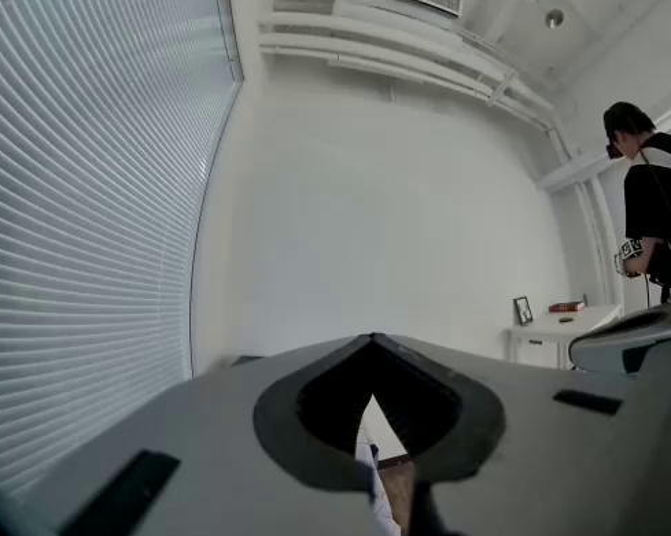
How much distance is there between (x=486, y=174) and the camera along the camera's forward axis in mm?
1310

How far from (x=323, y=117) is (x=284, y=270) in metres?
1.07

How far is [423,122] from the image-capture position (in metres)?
1.30

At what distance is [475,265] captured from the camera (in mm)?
1204

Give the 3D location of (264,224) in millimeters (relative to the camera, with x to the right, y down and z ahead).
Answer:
(-394, -232, 1101)

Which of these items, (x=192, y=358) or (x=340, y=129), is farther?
(x=340, y=129)

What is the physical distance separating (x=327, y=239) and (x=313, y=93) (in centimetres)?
114.8

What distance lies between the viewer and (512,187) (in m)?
1.34

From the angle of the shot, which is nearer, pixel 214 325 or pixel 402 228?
pixel 214 325

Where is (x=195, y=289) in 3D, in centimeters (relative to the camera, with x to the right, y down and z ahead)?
(-58.4, 10.4, 80.8)

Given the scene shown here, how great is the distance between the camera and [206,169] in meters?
0.82

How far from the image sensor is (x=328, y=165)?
117.7cm

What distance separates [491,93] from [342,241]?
1.86m

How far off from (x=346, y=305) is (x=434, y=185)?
983 mm

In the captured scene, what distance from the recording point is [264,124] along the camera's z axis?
1164 millimetres

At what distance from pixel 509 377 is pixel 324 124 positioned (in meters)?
1.54

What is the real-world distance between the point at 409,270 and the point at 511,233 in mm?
989

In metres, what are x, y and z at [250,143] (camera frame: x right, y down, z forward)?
(-0.563, -0.769, 1.140)

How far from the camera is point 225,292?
104.5 cm

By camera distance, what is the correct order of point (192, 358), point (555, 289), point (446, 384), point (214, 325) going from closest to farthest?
point (446, 384) < point (192, 358) < point (214, 325) < point (555, 289)

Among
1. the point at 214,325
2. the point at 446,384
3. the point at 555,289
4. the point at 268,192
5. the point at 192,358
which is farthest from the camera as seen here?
the point at 555,289

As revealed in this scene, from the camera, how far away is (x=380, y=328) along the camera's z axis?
3.620ft

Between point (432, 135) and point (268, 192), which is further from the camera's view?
point (432, 135)
